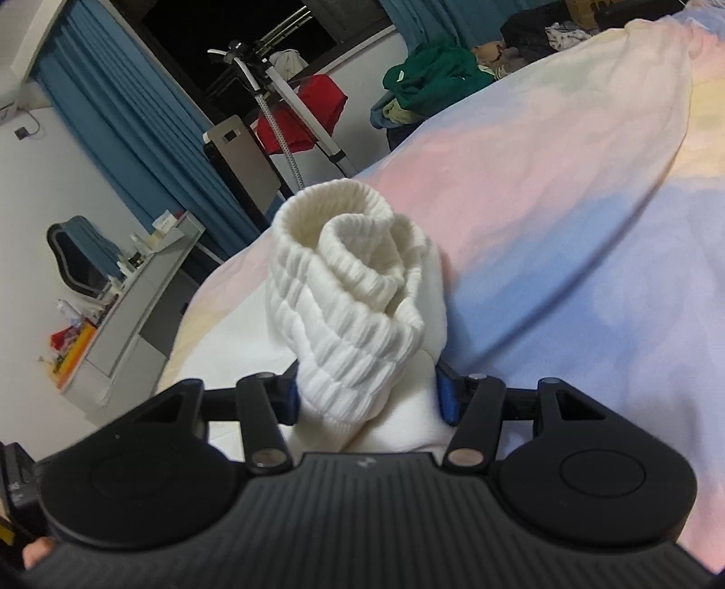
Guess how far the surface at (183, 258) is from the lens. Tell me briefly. Looks like 1.67 m.
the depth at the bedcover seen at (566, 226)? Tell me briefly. I'd estimate 0.26 m.
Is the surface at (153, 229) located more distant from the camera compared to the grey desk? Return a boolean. True
